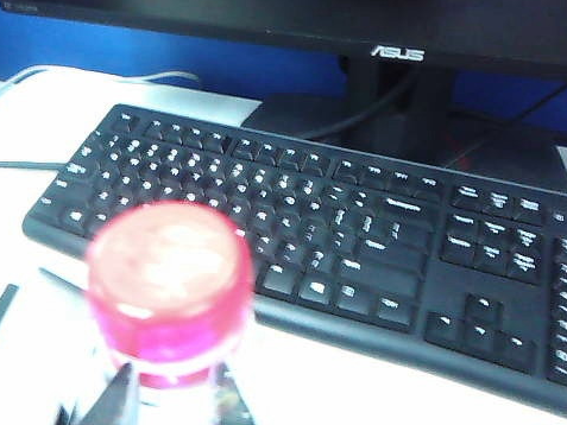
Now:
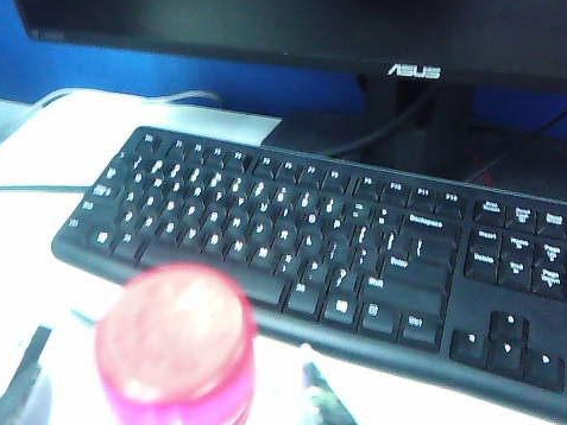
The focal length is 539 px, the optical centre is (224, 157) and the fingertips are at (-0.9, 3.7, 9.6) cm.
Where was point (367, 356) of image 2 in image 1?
[341, 337]
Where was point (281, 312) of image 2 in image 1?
[257, 293]
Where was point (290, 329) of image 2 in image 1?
[265, 309]
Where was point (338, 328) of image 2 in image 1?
[313, 308]
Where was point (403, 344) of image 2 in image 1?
[377, 325]
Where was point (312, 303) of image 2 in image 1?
[288, 284]
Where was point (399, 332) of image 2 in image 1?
[374, 314]
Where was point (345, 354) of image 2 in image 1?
[319, 334]
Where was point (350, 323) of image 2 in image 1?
[325, 304]
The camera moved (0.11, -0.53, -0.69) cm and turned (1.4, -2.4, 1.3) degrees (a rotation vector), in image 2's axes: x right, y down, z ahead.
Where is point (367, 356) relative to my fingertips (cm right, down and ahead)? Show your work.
Same point in image 1: (341, 337)
Lens distortion: small
With the camera's turn undone = (341, 337) rotated by (-1.4, 2.4, -1.3) degrees = (370, 351)
Disparity in y = 351 - 356 = -5 px, too small to triangulate
Estimated depth ≈ 33.0 cm
Right of the camera = (x - centre x) * depth / focal length = (367 - 224) * 33.0 / 539 = 8.8 cm
Down from the camera = (y - centre y) * depth / focal length = (356 - 157) * 33.0 / 539 = 12.2 cm
From the fingertips = (right, down, depth) - fingertips = (8.8, 12.2, 33.0) - (-0.9, 3.7, 9.6) = (9.7, 8.5, 23.4) cm
Between the fingers? no
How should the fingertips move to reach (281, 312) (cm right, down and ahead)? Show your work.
Same point in image 1: (257, 293)
Lens distortion: small
With the camera's turn undone = (257, 293) rotated by (-1.4, 2.4, -1.3) degrees = (283, 307)
Disparity in y = 307 - 312 = -5 px, too small to triangulate
Estimated depth ≈ 35.3 cm
Right of the camera = (x - centre x) * depth / focal length = (281 - 224) * 35.3 / 539 = 3.7 cm
Down from the camera = (y - centre y) * depth / focal length = (312 - 157) * 35.3 / 539 = 10.2 cm
From the fingertips = (right, down, depth) - fingertips = (3.7, 10.2, 35.3) - (-0.9, 3.7, 9.6) = (4.6, 6.5, 25.7) cm
Between the fingers? no
